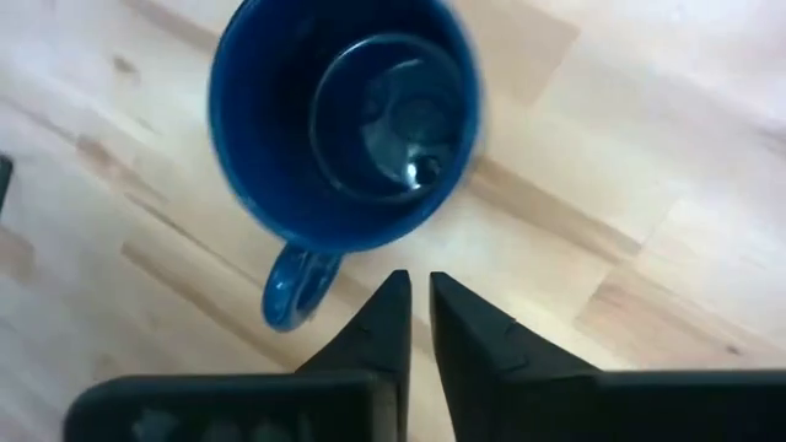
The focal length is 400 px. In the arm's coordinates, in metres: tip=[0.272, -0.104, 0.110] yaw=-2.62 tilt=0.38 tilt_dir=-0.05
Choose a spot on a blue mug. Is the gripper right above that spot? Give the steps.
Blue mug: at (345, 81)
Going straight down, the gripper lands at: (479, 220)
Error right in the image: about -0.061 m
Error up in the image: about 0.071 m
Image right, in the arm's axes = (cos(yaw), sin(yaw)) = (cos(-2.62), sin(-2.62)) = (-0.867, -0.498)
Image up, in the arm's axes = (-sin(yaw), cos(yaw)) = (0.498, -0.867)
Move = error right * image right + error up * image up = -0.061 * (-0.867, -0.498) + 0.071 * (0.498, -0.867) = (0.088, -0.031) m
Goal = tip + move = (0.272, -0.104) + (0.088, -0.031) = (0.360, -0.135) m
Distance to move = sqrt(0.088^2 + (-0.031)^2) = 0.093 m
Lined up (within 0.02 m)? 0.093 >= 0.02, so no
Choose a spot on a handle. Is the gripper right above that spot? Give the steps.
Handle: at (303, 270)
Going straight down, the gripper lands at: (479, 220)
Error right in the image: about -0.065 m
Error up in the image: about -0.012 m
Image right, in the arm's axes = (cos(yaw), sin(yaw)) = (cos(-2.62), sin(-2.62)) = (-0.867, -0.498)
Image up, in the arm's axes = (-sin(yaw), cos(yaw)) = (0.498, -0.867)
Move = error right * image right + error up * image up = -0.065 * (-0.867, -0.498) + (-0.012) * (0.498, -0.867) = (0.050, 0.043) m
Goal = tip + move = (0.272, -0.104) + (0.050, 0.043) = (0.322, -0.061) m
Distance to move = sqrt(0.050^2 + 0.043^2) = 0.066 m
Lined up (within 0.02 m)? 0.066 >= 0.02, so no
